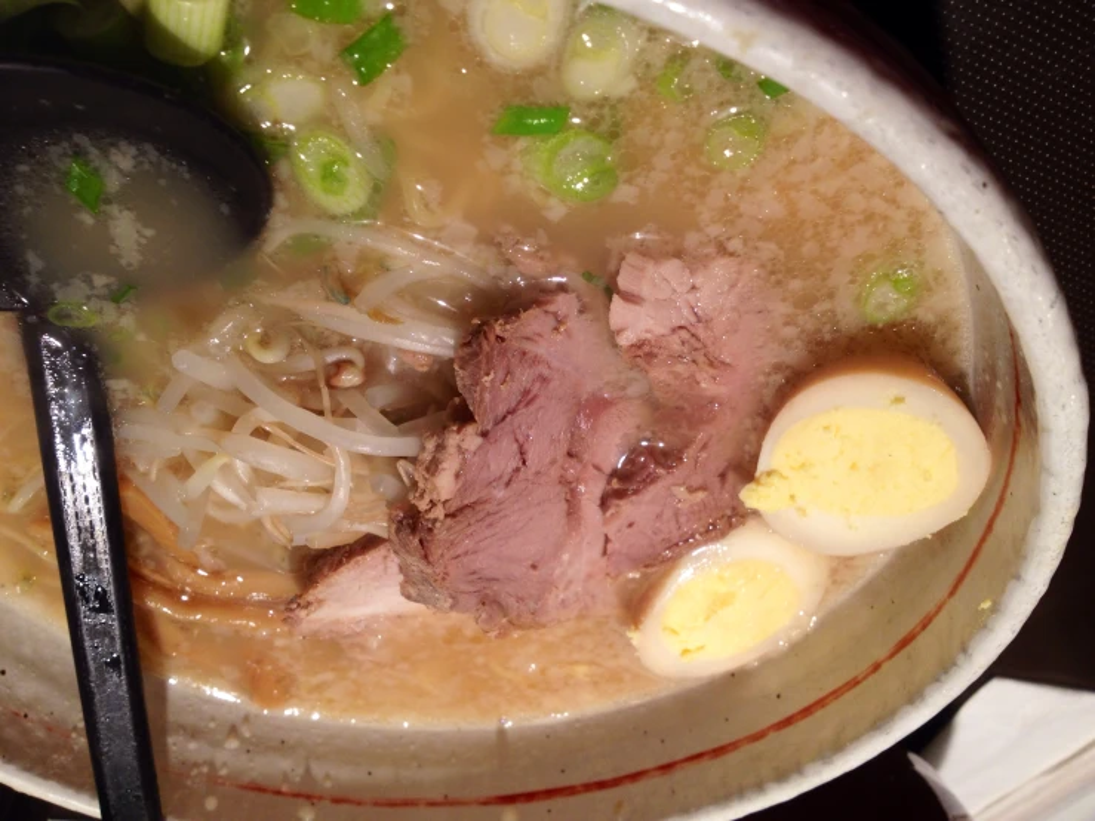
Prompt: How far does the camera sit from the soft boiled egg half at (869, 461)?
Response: 26.2 cm.

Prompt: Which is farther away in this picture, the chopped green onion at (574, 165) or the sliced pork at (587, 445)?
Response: The sliced pork.

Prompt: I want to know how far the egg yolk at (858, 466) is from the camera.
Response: 26.2 cm.

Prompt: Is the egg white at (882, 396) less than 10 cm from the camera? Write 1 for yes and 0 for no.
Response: 0

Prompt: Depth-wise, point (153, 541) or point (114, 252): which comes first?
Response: Point (114, 252).

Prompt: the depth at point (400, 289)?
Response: 26.0 cm.

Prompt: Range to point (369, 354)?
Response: 27.7 cm.

